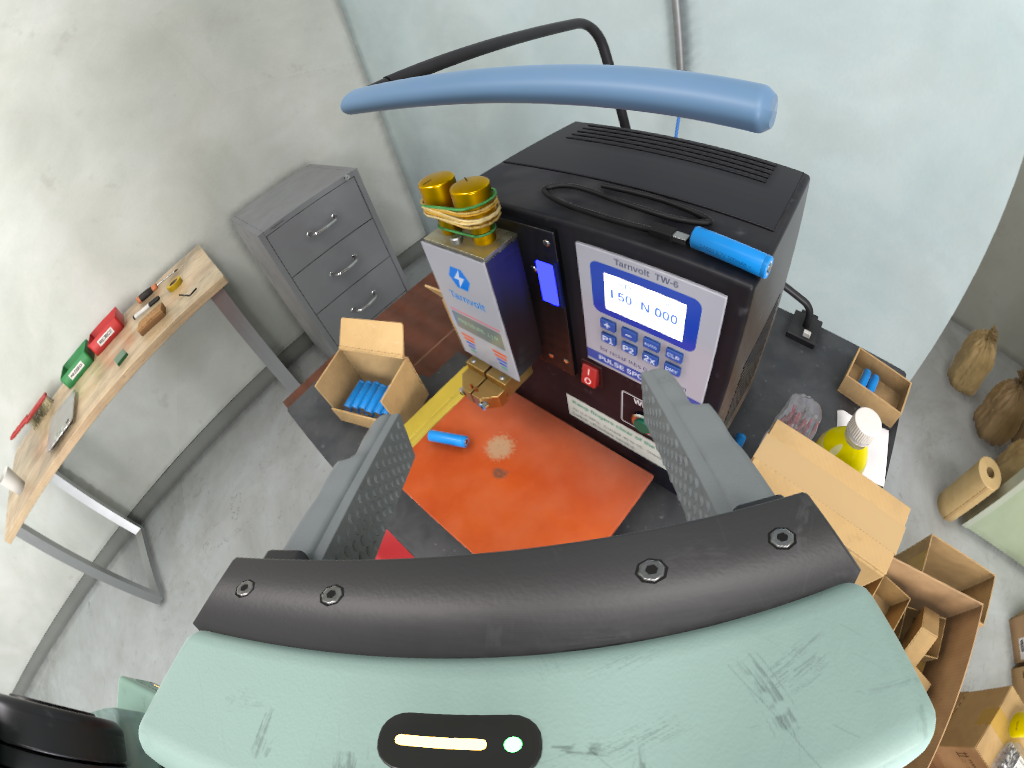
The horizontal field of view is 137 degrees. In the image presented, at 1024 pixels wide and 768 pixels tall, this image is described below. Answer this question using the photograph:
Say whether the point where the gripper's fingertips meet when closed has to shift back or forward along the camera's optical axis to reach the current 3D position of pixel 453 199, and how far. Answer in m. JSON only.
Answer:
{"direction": "forward", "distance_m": 0.122}

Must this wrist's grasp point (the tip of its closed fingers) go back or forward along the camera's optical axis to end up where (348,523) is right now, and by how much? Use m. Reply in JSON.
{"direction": "back", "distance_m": 0.050}

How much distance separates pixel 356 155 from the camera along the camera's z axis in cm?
168.8

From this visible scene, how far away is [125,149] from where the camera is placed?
0.917m

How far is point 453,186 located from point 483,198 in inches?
0.96

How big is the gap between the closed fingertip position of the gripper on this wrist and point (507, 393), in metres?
0.263

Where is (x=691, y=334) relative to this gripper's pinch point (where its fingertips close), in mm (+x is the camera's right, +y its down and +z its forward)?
(114, -44, 110)

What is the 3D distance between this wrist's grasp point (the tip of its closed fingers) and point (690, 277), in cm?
15.1

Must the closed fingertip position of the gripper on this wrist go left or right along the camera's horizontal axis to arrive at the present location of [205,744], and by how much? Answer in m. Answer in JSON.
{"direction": "left", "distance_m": 0.045}

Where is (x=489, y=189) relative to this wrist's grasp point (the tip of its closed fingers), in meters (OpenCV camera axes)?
(-0.019, -0.145, 0.120)

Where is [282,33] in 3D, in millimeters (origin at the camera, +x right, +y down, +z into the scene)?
(-919, -1403, 1122)

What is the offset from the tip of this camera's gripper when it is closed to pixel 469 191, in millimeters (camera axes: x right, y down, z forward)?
(-32, -141, 113)

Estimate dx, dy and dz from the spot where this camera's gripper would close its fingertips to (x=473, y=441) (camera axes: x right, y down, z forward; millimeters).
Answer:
(-49, 57, 353)

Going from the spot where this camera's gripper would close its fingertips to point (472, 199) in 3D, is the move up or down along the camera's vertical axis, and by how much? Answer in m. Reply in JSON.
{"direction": "up", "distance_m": 0.136}

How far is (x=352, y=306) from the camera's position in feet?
5.123

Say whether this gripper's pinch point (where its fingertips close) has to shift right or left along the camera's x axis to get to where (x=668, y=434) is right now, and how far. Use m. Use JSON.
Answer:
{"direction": "right", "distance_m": 0.040}

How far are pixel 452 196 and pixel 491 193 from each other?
2.7 centimetres

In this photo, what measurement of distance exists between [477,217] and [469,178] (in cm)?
3.1

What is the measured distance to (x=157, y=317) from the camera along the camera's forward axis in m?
0.984

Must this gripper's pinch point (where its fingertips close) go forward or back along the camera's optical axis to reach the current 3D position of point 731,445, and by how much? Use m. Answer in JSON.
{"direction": "back", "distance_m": 0.058}
